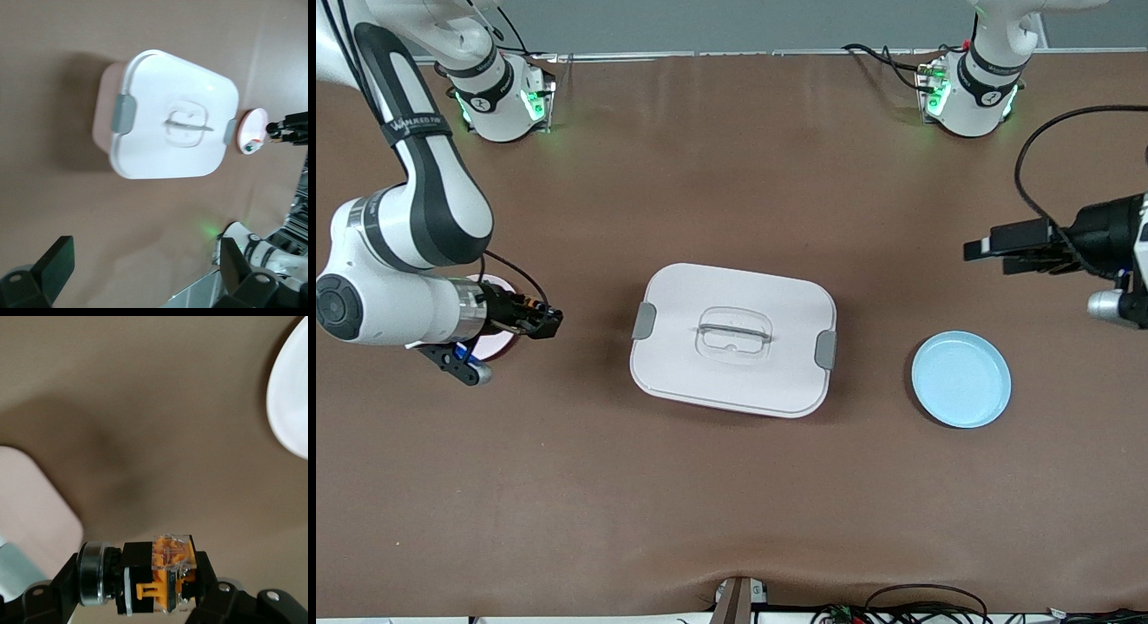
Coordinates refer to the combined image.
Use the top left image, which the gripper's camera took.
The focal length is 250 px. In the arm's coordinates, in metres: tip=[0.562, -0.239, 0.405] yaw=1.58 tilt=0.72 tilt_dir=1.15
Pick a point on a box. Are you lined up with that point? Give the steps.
Box: pixel (173, 116)
Spot straight below the gripper: (20, 131)
Offset right in the image ≈ 0.248 m
Offset up in the image ≈ 0.015 m
Image right, in the arm's axes = (cos(yaw), sin(yaw)) = (cos(1.58), sin(1.58)) = (-0.009, 1.000)
Image up, in the arm's axes = (-sin(yaw), cos(yaw)) = (-1.000, -0.009)
Move = offset right × image right + offset up × image up = 0.248 × (-0.009, 1.000) + 0.015 × (-1.000, -0.009) = (-0.017, 0.248) m
Goal = tip + move = (0.562, -0.239) + (-0.017, 0.248) = (0.545, 0.009) m
Length of the move = √((-0.017)² + 0.248²) = 0.249 m
Lined up (within 0.02 m)? 0.249 ≥ 0.02, so no
